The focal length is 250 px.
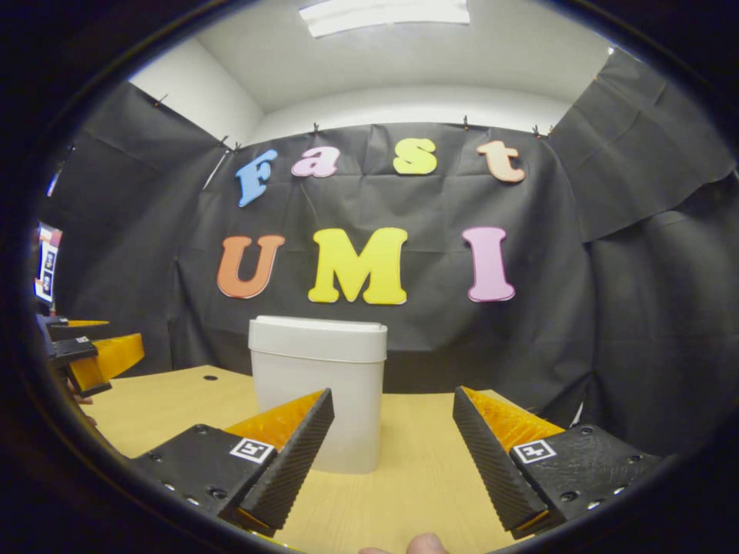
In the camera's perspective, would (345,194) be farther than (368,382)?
Yes

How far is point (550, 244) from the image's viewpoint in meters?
0.72

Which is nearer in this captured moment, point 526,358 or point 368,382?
point 368,382

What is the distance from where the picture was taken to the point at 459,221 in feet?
2.79

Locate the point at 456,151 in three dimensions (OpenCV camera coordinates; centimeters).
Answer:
(37.3, -64.8, 92.5)

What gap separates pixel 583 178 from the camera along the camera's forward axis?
1.989ft

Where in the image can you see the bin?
(316, 385)

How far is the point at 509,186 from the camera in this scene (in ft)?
2.66

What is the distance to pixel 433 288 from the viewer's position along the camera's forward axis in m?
0.81

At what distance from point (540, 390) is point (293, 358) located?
864 millimetres

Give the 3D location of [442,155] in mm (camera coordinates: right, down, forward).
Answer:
(307, -625, 941)

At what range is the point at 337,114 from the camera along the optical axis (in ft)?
5.39

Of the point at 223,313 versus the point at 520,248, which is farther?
the point at 223,313

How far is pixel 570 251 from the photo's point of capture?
2.242 ft

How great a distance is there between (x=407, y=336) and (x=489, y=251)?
17.27 inches

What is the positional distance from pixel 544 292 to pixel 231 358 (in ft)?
4.11

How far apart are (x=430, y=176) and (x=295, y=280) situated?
28.52 inches

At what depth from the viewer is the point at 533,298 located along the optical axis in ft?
2.34
